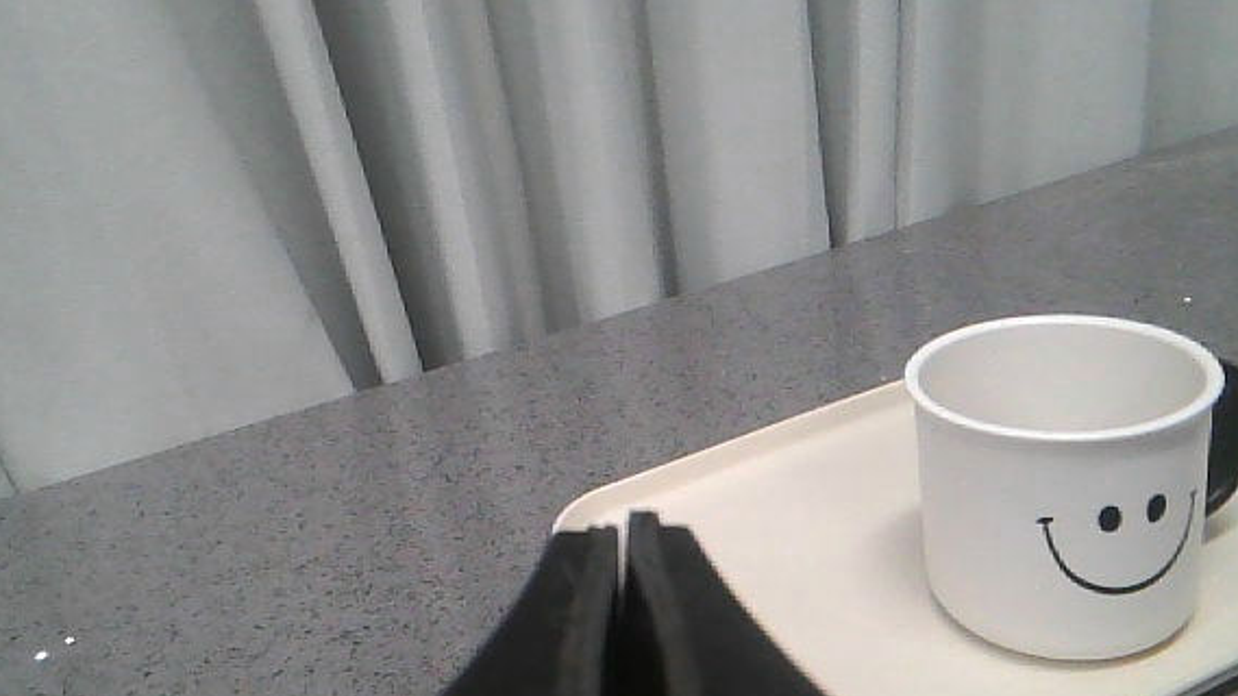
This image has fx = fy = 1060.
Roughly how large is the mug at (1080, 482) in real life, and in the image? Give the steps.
Physical span ~ 11.7 cm
Edge pixels: (1080, 316), (1080, 657)
Apparent span = 657 - 316 = 341 px
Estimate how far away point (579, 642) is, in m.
0.090
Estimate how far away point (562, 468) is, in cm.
52.6
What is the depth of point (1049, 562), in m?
0.326
